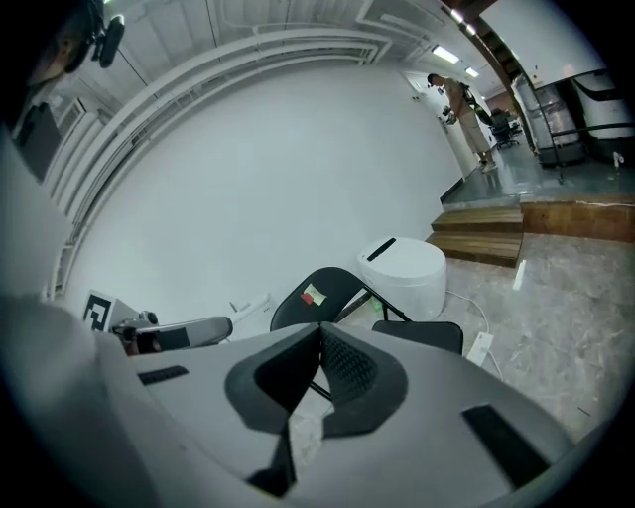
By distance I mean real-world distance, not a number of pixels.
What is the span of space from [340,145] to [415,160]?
98.0 centimetres

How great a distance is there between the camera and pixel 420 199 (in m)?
1.52

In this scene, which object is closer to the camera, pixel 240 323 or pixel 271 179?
pixel 240 323

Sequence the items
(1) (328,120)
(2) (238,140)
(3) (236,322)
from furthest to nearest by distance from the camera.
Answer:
(1) (328,120), (2) (238,140), (3) (236,322)

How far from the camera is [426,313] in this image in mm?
836

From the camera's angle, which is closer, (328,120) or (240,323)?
(240,323)

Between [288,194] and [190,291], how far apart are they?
1216 millimetres

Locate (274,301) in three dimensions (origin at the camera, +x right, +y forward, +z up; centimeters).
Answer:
(-30.7, 99.5, -35.1)

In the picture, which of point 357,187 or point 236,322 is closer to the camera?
point 236,322

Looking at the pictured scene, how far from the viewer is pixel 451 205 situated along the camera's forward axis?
148.9 centimetres

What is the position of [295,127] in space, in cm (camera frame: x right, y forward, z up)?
(-21.5, 115.5, 113.8)

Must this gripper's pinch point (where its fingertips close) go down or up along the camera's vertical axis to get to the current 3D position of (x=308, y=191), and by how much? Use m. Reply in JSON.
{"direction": "up", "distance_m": 0.556}

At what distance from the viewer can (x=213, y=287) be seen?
1.12 meters

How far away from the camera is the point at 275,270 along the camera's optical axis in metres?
1.24

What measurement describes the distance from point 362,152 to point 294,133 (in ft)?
2.25

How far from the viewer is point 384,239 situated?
1202mm

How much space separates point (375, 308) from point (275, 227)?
113.4 centimetres

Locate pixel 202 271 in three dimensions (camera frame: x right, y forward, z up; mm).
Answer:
(-982, 1092, -176)

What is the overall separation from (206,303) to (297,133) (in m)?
1.73

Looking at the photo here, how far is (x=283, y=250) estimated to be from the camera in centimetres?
123.7

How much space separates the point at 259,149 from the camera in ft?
3.64

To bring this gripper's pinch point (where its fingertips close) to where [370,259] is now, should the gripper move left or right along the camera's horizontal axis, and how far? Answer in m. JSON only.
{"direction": "right", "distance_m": 0.391}

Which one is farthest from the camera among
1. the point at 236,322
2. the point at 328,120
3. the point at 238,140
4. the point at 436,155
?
the point at 436,155

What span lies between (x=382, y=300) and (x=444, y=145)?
2622mm

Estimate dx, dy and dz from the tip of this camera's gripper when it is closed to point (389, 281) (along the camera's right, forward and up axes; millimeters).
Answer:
(444, 763, -136)

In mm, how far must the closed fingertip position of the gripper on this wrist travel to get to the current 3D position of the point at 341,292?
502

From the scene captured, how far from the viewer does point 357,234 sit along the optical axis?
53.98 inches
